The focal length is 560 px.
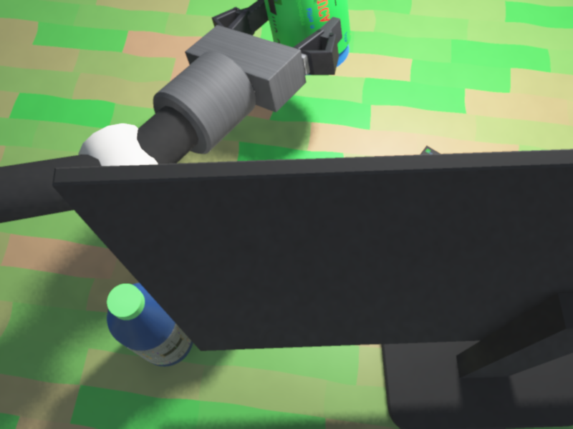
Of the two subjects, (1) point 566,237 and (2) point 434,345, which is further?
(2) point 434,345

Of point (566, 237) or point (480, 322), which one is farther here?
point (480, 322)

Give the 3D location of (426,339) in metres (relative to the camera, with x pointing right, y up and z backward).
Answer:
(0.137, -0.123, -0.553)

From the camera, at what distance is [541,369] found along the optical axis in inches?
25.03

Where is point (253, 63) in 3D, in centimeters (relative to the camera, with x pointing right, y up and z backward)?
(-3.1, 14.5, -54.0)

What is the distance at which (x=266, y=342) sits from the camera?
0.53 m

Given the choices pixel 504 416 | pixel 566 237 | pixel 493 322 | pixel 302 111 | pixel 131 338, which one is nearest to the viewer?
pixel 566 237

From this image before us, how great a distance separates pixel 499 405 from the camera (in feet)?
2.04

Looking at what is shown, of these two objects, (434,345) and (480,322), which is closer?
(480,322)

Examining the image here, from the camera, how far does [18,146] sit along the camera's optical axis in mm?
770

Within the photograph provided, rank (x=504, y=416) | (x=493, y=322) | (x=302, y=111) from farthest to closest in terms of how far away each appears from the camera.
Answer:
(x=302, y=111)
(x=504, y=416)
(x=493, y=322)

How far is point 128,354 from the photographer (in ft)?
2.16

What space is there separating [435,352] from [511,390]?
0.09m

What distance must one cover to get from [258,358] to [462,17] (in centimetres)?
58.6

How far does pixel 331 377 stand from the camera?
0.65 metres

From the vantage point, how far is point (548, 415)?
2.022 ft

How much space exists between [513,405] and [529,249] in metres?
0.39

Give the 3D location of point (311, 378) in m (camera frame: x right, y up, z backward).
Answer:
(0.029, -0.188, -0.644)

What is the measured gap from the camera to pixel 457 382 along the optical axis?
63.1 centimetres

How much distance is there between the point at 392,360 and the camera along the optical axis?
2.105 ft

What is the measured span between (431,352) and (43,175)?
0.45 meters

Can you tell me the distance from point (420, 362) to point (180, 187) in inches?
19.41

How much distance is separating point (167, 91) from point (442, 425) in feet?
1.48
